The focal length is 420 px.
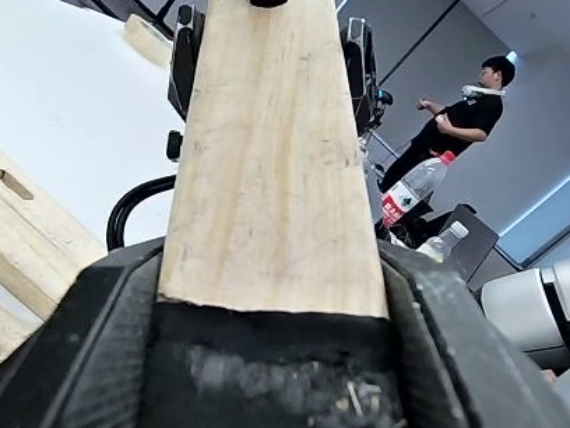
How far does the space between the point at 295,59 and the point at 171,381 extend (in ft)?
0.288

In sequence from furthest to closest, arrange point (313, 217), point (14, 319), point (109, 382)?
point (14, 319) → point (313, 217) → point (109, 382)

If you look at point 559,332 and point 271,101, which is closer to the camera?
point 271,101

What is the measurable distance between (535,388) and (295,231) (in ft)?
0.152

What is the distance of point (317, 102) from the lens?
4.23 inches

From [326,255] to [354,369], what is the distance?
2.1 cm

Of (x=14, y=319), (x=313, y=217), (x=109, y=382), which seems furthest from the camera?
(x=14, y=319)

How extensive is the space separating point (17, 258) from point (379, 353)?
0.267 m

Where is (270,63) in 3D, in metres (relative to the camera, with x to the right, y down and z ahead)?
(-0.004, -0.041, 0.117)

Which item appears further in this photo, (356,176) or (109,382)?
(356,176)

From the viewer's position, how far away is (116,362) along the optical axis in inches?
2.46

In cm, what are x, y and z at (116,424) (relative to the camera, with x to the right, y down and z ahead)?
(-2.5, 3.1, 6.1)

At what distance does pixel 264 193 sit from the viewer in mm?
90

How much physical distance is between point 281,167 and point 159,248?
3.2 centimetres

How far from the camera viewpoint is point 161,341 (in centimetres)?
7.3

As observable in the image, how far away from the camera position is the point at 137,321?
7.0 cm

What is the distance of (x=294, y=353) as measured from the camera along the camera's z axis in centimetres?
7.0

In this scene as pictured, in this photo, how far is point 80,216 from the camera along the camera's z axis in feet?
1.236

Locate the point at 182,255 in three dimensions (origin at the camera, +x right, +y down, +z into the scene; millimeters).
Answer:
(-20, 8, 80)

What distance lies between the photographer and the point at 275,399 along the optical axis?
66 millimetres

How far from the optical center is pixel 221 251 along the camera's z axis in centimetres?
8.1

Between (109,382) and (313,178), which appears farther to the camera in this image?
(313,178)

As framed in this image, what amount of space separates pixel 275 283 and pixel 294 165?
31 mm
